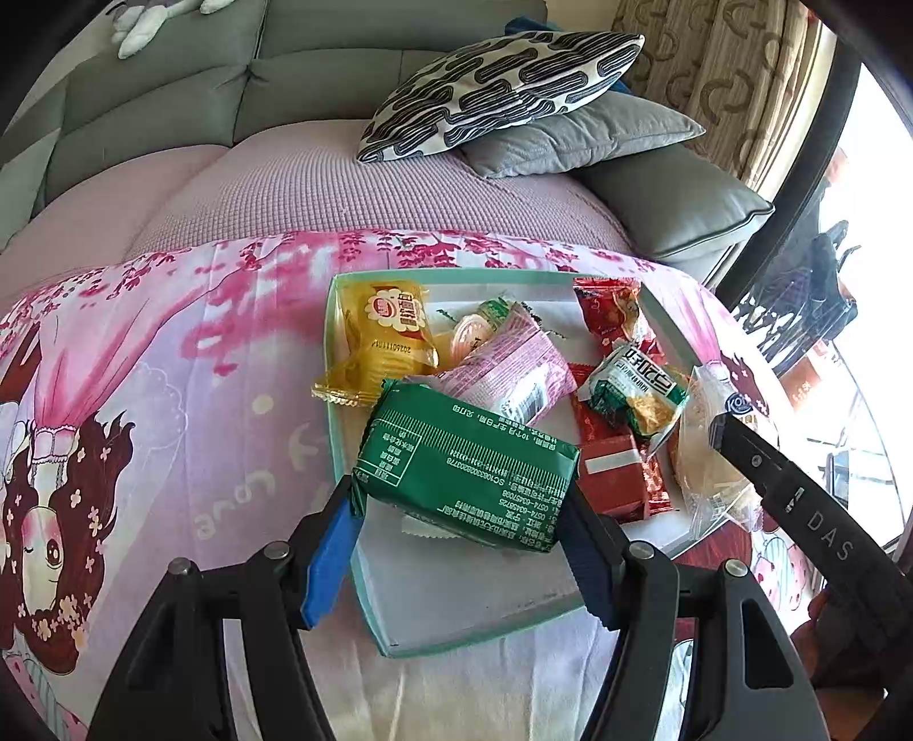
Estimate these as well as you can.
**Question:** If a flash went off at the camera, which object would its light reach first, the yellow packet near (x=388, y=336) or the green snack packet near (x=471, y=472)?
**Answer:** The green snack packet.

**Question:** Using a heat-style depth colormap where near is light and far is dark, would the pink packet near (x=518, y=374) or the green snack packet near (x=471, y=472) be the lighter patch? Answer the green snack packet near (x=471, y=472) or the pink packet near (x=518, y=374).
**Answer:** The green snack packet.

